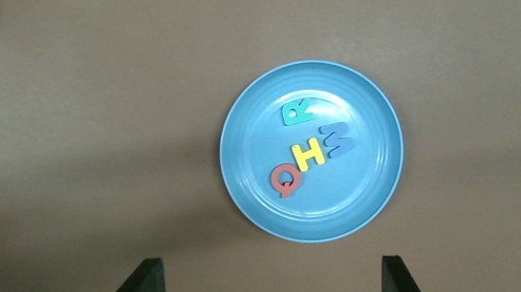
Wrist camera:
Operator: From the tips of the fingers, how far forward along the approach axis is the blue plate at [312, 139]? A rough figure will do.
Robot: About 0.25 metres.
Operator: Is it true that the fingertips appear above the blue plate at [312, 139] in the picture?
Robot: No.
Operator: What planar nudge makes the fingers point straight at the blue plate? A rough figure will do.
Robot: Right 0.03 metres / up 0.02 metres.
